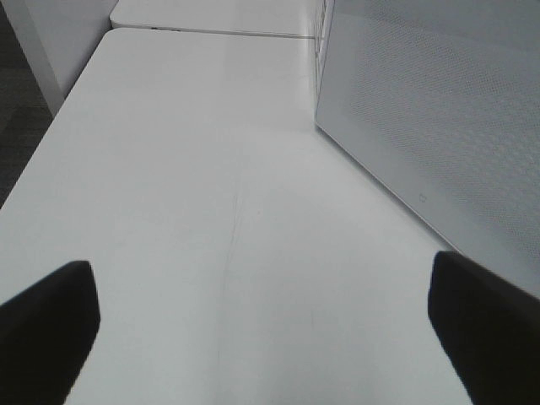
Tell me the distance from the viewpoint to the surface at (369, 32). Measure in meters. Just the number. 0.404
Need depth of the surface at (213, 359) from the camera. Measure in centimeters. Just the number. 35.2
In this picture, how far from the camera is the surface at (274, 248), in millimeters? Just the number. 426
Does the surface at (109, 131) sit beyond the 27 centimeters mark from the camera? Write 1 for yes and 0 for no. 1
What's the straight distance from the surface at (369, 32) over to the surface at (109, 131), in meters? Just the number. 0.340
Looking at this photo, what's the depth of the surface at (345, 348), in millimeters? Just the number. 361
